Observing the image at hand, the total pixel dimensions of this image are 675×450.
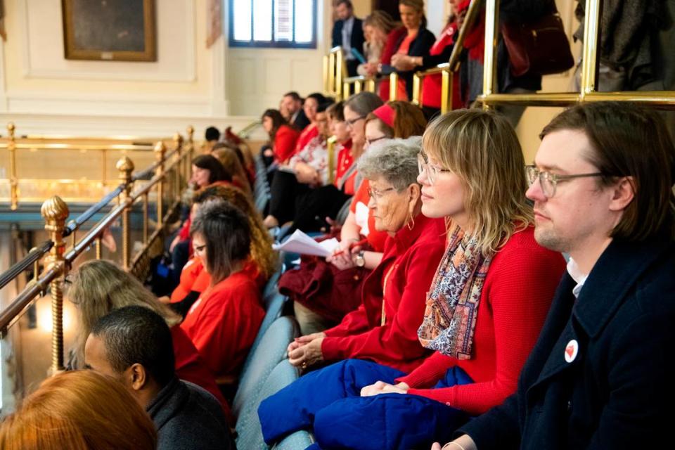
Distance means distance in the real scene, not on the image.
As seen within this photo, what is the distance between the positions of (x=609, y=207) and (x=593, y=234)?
52 millimetres

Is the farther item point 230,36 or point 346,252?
point 230,36

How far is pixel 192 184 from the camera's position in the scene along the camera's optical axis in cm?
587

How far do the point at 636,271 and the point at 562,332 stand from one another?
0.63ft

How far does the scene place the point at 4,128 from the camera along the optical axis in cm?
1112

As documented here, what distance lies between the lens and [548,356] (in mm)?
1321

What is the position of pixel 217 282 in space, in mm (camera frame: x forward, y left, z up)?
(3143, 476, -227)

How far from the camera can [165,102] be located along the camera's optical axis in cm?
1157

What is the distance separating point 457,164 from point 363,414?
592 millimetres

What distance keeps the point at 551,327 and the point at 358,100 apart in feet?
9.18

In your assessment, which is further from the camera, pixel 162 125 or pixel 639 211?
pixel 162 125

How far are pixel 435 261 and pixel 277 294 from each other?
112 centimetres

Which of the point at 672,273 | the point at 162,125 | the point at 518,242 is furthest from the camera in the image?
the point at 162,125

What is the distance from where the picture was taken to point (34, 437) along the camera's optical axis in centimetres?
108

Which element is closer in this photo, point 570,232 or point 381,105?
point 570,232

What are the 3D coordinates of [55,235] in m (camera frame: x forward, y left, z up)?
(2.78, 0.99, -0.04)

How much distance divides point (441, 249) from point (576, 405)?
94 cm

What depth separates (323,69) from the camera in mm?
11656

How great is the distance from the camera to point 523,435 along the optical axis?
135cm

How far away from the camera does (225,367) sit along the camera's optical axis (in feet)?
9.66

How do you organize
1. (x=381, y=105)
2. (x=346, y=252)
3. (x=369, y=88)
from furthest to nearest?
(x=369, y=88)
(x=381, y=105)
(x=346, y=252)

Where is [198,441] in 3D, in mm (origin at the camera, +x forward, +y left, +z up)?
(1814, 318, -495)

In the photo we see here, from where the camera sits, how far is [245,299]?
300 cm
